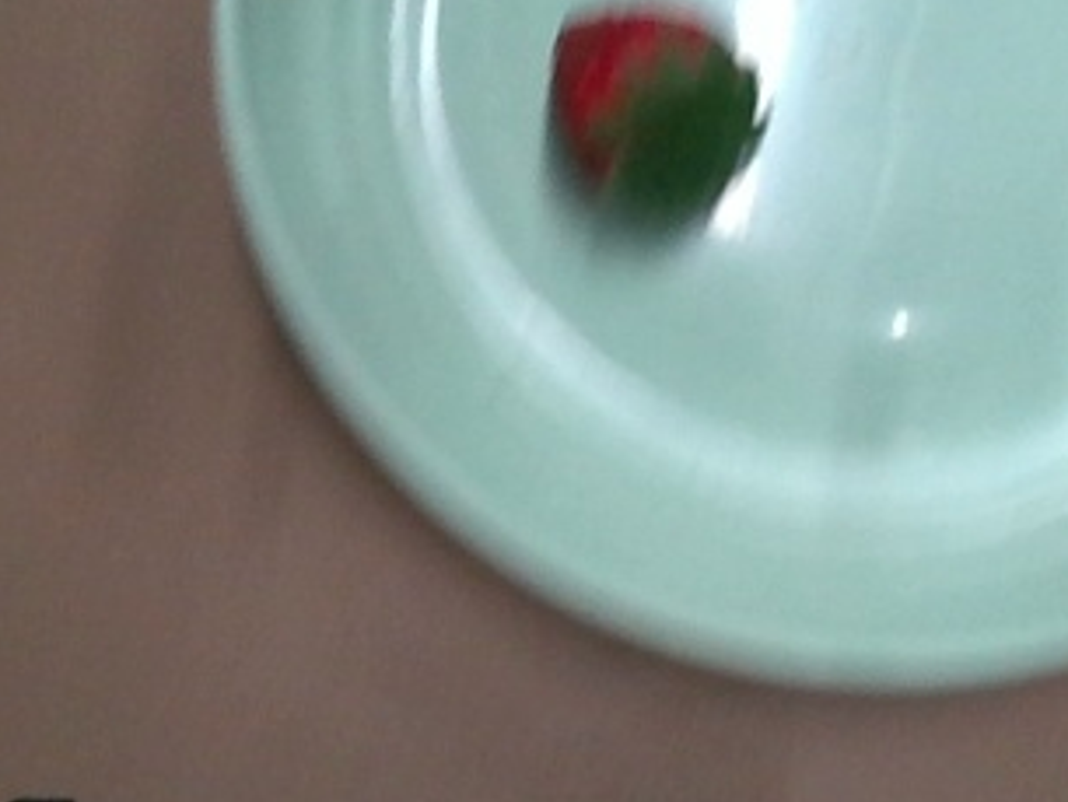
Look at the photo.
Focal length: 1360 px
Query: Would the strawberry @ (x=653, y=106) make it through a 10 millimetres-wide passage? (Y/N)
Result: N
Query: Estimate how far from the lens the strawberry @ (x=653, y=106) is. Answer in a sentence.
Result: In camera coordinates, the strawberry @ (x=653, y=106) has a depth of 19.4 centimetres.
